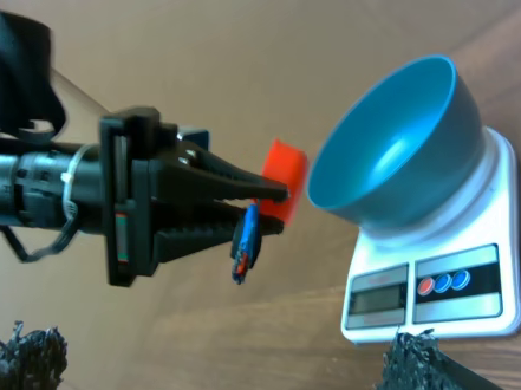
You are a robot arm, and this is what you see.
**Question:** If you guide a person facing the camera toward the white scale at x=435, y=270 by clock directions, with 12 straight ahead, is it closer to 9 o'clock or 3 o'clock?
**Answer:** 9 o'clock

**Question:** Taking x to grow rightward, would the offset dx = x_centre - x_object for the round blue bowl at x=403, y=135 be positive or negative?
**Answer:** negative

